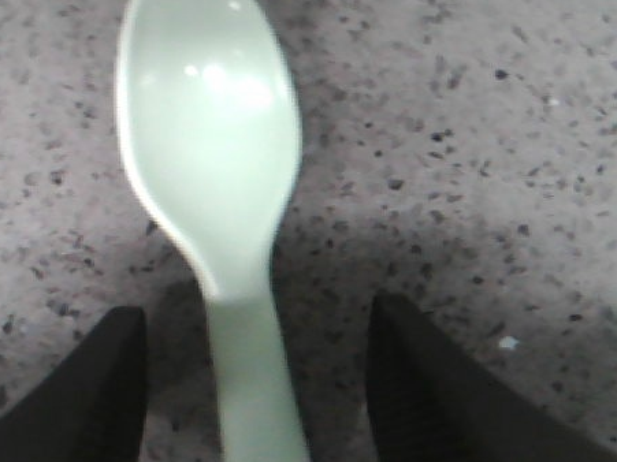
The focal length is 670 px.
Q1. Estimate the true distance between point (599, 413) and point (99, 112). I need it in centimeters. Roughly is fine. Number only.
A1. 11

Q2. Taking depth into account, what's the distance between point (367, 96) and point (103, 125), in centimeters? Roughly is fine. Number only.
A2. 5

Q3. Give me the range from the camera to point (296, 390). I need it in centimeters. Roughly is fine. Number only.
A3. 13

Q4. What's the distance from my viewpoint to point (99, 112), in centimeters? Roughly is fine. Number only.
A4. 13

